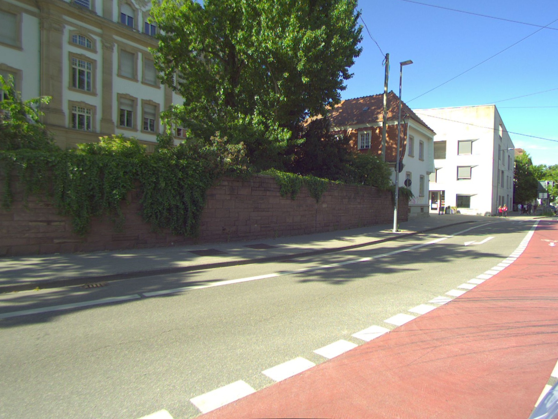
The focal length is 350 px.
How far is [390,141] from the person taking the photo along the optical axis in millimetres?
27706

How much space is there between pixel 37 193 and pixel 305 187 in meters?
9.64

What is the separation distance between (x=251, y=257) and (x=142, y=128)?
1065 inches

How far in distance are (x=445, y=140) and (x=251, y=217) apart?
4281cm

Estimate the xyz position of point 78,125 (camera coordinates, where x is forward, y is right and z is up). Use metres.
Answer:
(31.11, -17.52, 7.09)

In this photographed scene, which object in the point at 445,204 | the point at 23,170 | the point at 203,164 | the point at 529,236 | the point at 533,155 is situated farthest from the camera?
the point at 533,155

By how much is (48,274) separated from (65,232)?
8.55 feet

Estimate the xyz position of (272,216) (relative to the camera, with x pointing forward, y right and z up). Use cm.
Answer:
(1368, -26, -25)

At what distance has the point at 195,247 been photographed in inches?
418

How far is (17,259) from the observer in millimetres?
8292

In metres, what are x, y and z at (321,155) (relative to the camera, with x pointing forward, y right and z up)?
(18.85, 2.32, 2.85)

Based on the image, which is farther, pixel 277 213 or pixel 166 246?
pixel 277 213

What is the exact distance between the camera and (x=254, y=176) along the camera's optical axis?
12.9m

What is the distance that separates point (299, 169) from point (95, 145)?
1082cm

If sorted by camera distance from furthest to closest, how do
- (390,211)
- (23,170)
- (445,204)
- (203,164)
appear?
(445,204) > (390,211) > (203,164) > (23,170)

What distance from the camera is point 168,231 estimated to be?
35.6 feet

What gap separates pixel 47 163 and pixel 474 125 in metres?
47.5

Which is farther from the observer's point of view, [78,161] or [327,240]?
[327,240]

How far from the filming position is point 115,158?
32.2 ft

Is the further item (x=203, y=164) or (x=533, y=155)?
(x=533, y=155)

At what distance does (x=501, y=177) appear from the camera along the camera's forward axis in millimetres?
44508

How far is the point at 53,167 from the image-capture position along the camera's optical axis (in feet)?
29.6

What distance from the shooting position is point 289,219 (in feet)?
47.5
